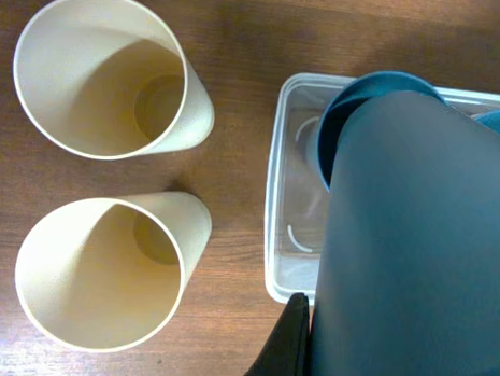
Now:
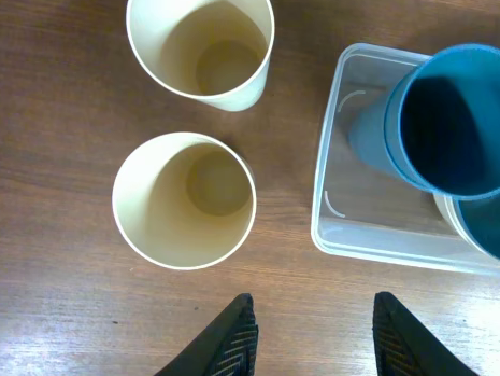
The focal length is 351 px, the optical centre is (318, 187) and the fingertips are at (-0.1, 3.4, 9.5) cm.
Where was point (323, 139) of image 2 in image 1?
[270, 176]
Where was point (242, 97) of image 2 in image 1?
[178, 142]
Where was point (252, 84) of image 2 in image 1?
[174, 132]
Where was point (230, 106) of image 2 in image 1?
[172, 148]
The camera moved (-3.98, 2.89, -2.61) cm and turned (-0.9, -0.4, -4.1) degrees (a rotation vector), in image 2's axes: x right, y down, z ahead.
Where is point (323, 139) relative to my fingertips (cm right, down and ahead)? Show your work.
Same point in image 1: (270, 176)
Lens distortion: small
Without the rotation = (270, 176) rotated by (0.9, 0.4, 4.1) degrees = (274, 167)
Disparity in x = 274 − 323 = -49 px
Pixels from centre = 274 − 318 = -44 px
Depth = (focal length × move right − pixels from centre × move ahead) / disparity = (351 × (-3.98) − (-44) × (-2.61)) / (-49) = (-1396.98 − 114.84) / (-49) = -1511.82 / (-49) = 30.9 cm
Right of the camera = (x − centre x) × depth / focal length = (323 − 318) × 30.9 / 351 = 0.4 cm
Down from the camera = (y − centre y) × depth / focal length = (139 − 187) × 30.9 / 351 = -4.2 cm
Offset = (right, down, depth) − fingertips = (0.4, -4.2, 30.9) − (-0.1, 3.4, 9.5) = (0.5, -7.6, 21.4) cm
Between the fingers? no
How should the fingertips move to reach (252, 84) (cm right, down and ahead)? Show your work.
Same point in image 1: (174, 132)
Lens distortion: small
Without the rotation = (174, 132) rotated by (0.9, 0.4, 4.1) degrees = (181, 116)
Disparity in x = 181 − 252 = -71 px
Pixels from centre = 181 − 318 = -137 px
Depth = (focal length × move right − pixels from centre × move ahead) / disparity = (351 × (-3.98) − (-137) × (-2.61)) / (-71) = (-1396.98 − 357.57) / (-71) = -1754.55 / (-71) = 24.7 cm
Right of the camera = (x − centre x) × depth / focal length = (252 − 318) × 24.7 / 351 = -4.6 cm
Down from the camera = (y − centre y) × depth / focal length = (84 − 187) × 24.7 / 351 = -7.2 cm
Offset = (right, down, depth) − fingertips = (-4.6, -7.2, 24.7) − (-0.1, 3.4, 9.5) = (-4.5, -10.6, 15.2) cm
Between the fingers? no
